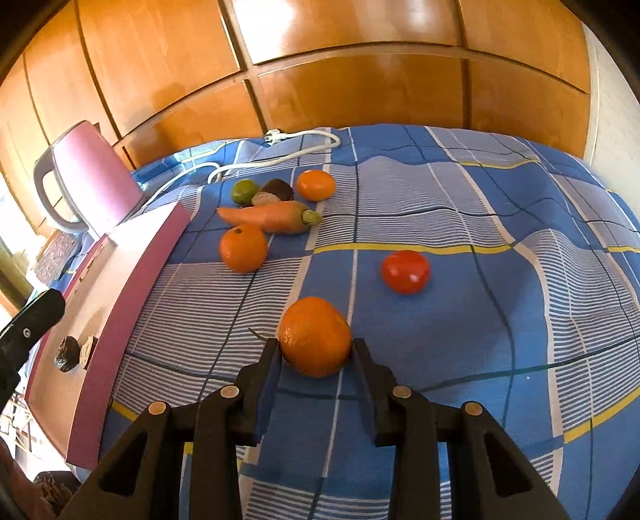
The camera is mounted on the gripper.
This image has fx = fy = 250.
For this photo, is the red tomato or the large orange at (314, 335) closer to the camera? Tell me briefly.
The large orange, it seems.
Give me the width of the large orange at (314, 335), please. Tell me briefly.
My estimate is 38 mm.
